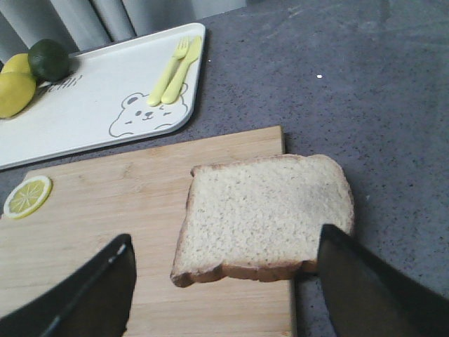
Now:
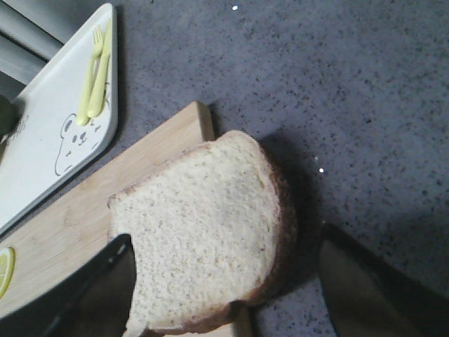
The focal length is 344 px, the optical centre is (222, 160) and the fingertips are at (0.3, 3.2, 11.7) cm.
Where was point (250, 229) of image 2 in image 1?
[327, 220]
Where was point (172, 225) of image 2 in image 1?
[256, 201]
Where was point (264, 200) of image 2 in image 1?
[341, 205]
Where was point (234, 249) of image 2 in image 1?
[311, 229]
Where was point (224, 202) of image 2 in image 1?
[307, 198]
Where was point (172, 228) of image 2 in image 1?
[256, 203]
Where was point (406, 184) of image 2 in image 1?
[430, 229]
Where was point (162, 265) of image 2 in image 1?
[243, 225]
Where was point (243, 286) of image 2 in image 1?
[315, 253]
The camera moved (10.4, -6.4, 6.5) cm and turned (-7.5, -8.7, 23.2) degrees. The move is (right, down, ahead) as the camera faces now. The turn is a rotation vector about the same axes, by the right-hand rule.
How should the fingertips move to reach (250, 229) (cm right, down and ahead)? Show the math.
Match in image 1: (327, 220)
Lens distortion: small
Without the rotation = (327, 220) rotated by (7.5, 8.7, -23.2) degrees = (392, 118)
Parallax in x = 392 - 250 = 142 px
Pixels from centre = 392 - 222 = 170 px
Depth = (focal length * move right - pixels from centre * move ahead) / parallax = (344 * 10.4 - 170 * 6.5) / 142 = (3577.6 - 1105) / 142 = 2472.6 / 142 = 17.4 cm
Right of the camera = (x - centre x) * depth / focal length = (250 - 222) * 17.4 / 344 = 1.4 cm
Down from the camera = (y - centre y) * depth / focal length = (229 - 160) * 17.4 / 344 = 3.5 cm
From the fingertips = (right, down, depth) - fingertips = (1.4, 3.5, 17.4) - (0.3, 3.2, 11.7) = (1.1, 0.3, 5.7) cm
Between the fingers? no
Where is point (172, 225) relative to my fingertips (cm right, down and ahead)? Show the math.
Match in image 1: (256, 201)
Lens distortion: small
Without the rotation = (256, 201) rotated by (7.5, 8.7, -23.2) degrees = (313, 130)
Parallax in x = 313 - 172 = 141 px
Pixels from centre = 313 - 222 = 91 px
Depth = (focal length * move right - pixels from centre * move ahead) / parallax = (344 * 10.4 - 91 * 6.5) / 141 = (3577.6 - 591.5) / 141 = 2986.1 / 141 = 21.2 cm
Right of the camera = (x - centre x) * depth / focal length = (172 - 222) * 21.2 / 344 = -3.1 cm
Down from the camera = (y - centre y) * depth / focal length = (225 - 160) * 21.2 / 344 = 4.0 cm
From the fingertips = (right, down, depth) - fingertips = (-3.1, 4.0, 21.2) - (0.3, 3.2, 11.7) = (-3.4, 0.8, 9.5) cm
Between the fingers? no
